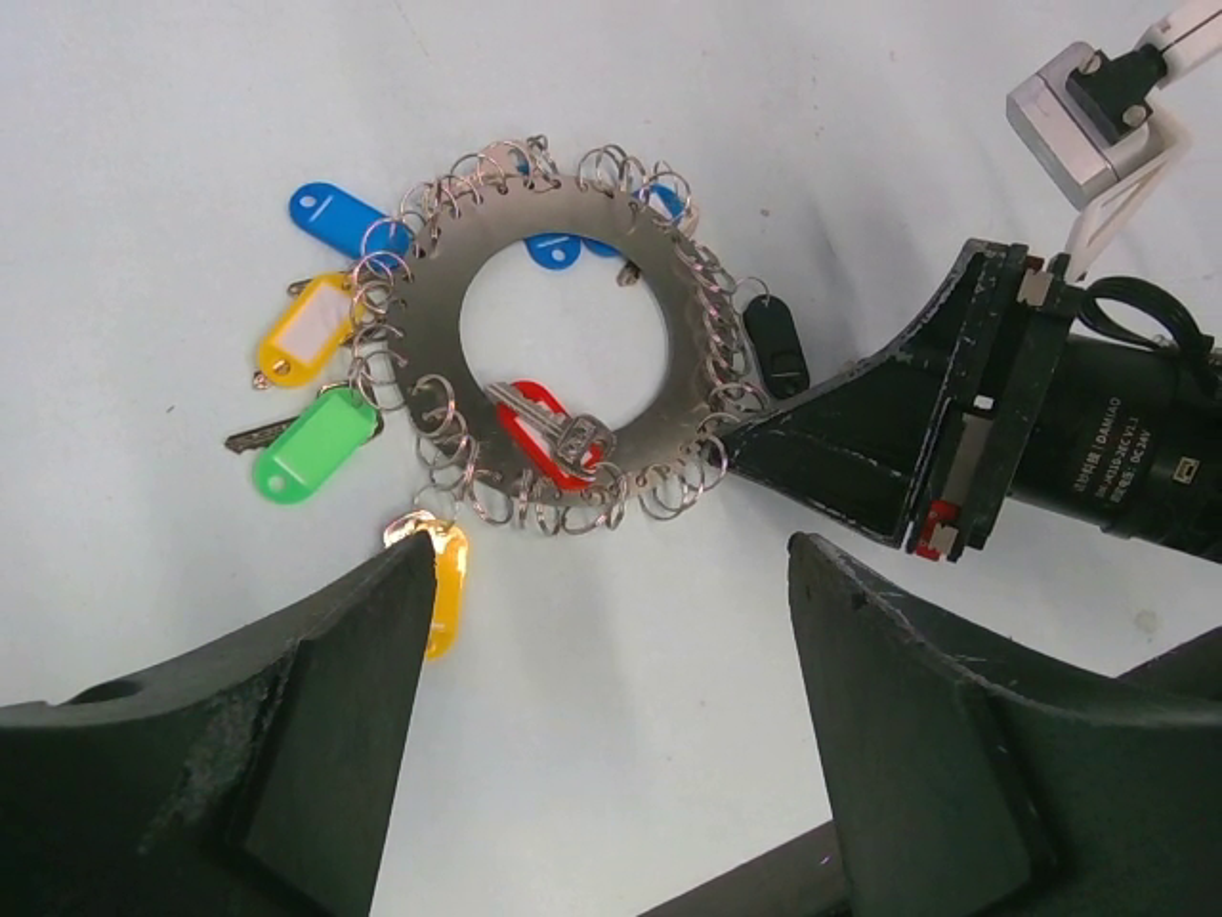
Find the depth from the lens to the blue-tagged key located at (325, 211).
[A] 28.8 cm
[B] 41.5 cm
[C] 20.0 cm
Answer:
A
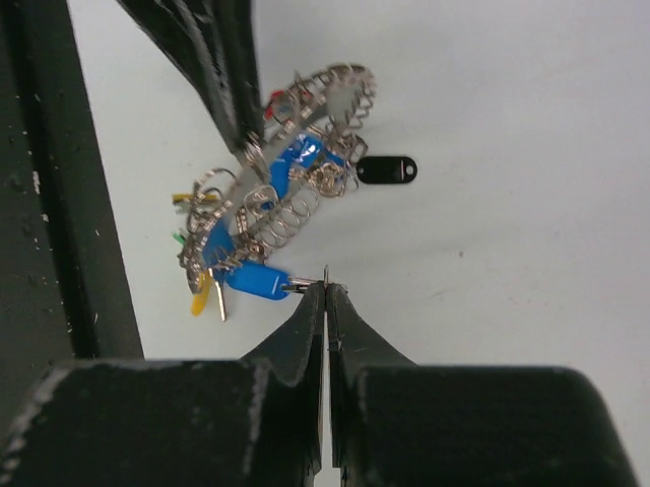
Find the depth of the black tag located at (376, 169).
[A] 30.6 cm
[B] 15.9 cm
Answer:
A
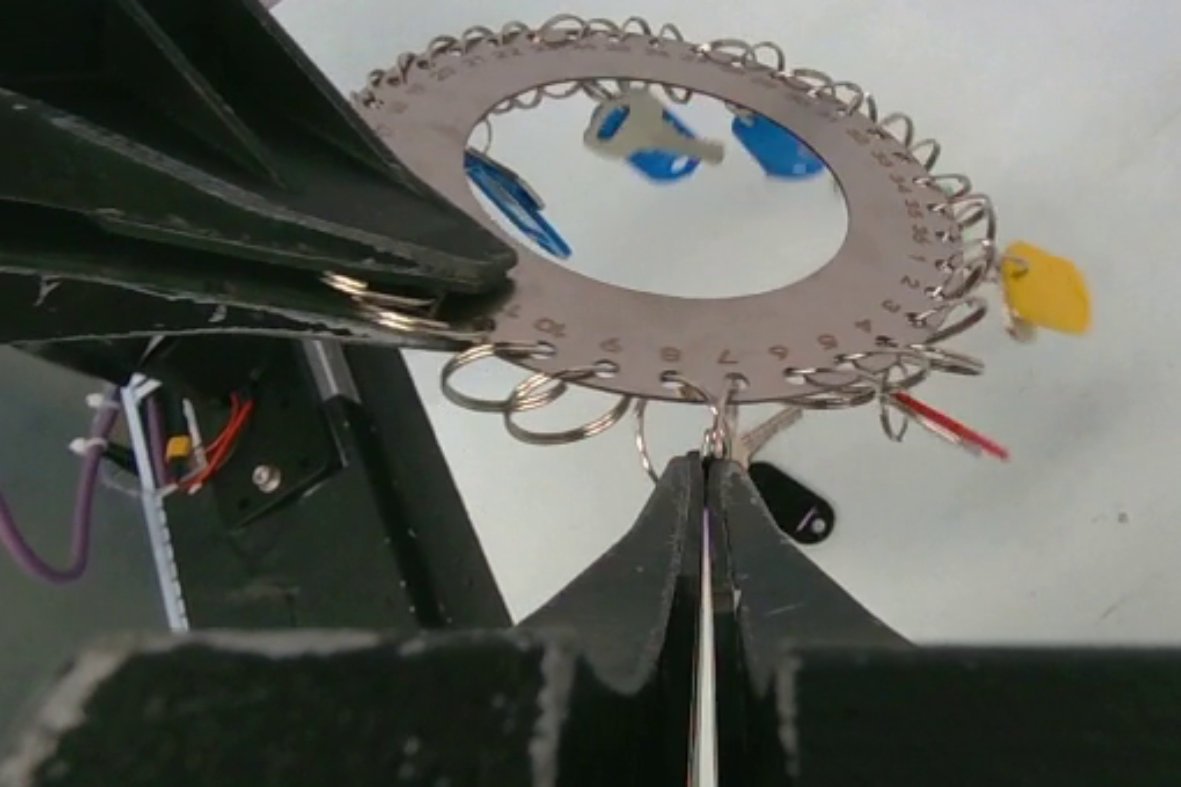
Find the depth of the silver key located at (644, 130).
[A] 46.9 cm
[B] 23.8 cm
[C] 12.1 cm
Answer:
B
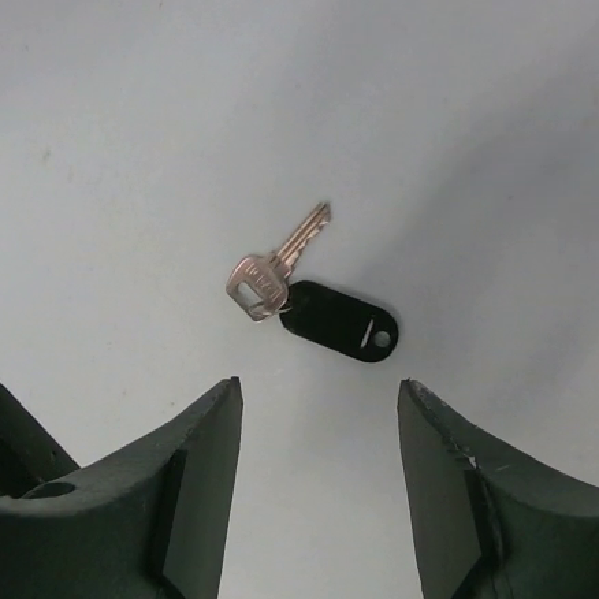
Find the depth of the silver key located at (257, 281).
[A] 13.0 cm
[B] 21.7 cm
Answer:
B
